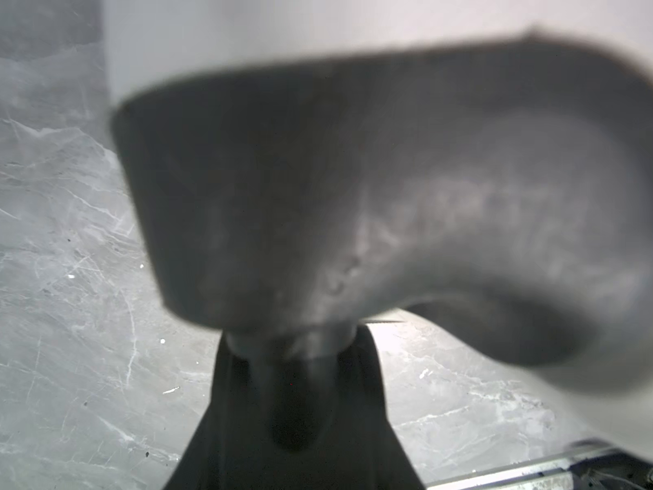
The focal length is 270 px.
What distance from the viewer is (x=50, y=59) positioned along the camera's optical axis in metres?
0.210

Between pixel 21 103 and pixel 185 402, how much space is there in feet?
0.990

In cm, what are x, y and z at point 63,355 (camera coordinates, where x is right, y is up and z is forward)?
(-27.1, -10.6, 25.1)

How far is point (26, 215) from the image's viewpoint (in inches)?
8.94

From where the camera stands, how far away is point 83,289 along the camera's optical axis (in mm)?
243

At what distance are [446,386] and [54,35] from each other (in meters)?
0.473

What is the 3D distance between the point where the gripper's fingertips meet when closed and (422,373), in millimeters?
236

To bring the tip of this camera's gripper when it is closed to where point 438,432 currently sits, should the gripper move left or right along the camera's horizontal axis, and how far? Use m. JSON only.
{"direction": "right", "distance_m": 0.041}

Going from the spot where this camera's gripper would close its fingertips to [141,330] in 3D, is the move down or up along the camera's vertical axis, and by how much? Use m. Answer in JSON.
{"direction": "down", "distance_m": 0.029}

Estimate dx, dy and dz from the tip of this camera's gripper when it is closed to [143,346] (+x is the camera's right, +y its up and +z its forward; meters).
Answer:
(-0.176, -0.045, 0.165)

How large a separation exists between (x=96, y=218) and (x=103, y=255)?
33mm

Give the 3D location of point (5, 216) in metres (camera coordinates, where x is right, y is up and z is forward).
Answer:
(-0.302, 0.026, 0.225)

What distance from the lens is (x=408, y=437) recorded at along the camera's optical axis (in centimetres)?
30.0

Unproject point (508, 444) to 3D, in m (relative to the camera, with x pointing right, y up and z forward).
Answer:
(0.194, -0.201, 0.313)

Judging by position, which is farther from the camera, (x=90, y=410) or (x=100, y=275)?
(x=90, y=410)

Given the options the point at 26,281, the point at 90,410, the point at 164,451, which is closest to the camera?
the point at 164,451

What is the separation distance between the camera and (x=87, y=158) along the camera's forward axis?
22.5 cm

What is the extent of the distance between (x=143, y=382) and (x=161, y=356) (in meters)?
0.036

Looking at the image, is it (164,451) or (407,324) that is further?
(407,324)

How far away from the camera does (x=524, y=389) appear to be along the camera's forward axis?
30.4 cm

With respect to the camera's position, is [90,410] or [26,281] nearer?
[26,281]

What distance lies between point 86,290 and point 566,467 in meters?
0.535

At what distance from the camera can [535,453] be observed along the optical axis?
1.041 ft

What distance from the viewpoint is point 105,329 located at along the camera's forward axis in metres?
0.251

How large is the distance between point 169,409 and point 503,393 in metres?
0.351

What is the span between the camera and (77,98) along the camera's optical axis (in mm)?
217

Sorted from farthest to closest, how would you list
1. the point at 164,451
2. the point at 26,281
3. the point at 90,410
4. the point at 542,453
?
the point at 542,453, the point at 90,410, the point at 26,281, the point at 164,451
